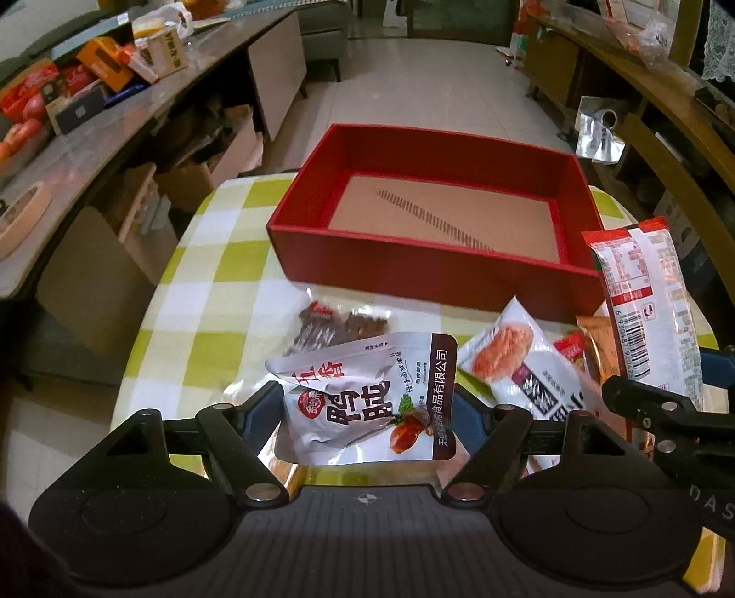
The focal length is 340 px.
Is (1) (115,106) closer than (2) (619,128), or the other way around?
(1) (115,106)

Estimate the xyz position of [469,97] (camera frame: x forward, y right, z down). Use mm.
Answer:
(1101, 397, -825)

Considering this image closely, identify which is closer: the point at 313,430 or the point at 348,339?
the point at 313,430

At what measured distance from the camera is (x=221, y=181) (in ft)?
1.864

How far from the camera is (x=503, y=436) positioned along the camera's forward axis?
8.2 centimetres

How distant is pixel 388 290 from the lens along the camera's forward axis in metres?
0.292

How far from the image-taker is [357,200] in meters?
0.367

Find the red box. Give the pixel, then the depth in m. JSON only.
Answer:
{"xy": [432, 272], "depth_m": 0.258}

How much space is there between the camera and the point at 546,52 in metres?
0.820

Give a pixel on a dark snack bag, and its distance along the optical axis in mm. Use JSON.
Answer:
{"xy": [331, 326], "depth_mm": 258}

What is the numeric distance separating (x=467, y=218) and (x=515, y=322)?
0.155 m

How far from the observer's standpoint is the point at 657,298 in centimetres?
11.8

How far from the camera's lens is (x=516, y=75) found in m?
1.293

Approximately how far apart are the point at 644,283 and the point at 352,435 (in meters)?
0.150

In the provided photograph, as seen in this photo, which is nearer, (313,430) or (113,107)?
(313,430)

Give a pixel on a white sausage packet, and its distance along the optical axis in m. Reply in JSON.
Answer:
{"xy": [524, 363], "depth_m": 0.212}

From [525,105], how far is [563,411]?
134.1 cm

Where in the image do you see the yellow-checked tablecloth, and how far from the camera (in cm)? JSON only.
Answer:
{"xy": [215, 257], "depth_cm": 34.0}

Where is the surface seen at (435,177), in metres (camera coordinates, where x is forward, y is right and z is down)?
(0.378, 0.081, -0.157)

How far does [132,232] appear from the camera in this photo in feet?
1.176

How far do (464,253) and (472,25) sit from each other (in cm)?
239.6
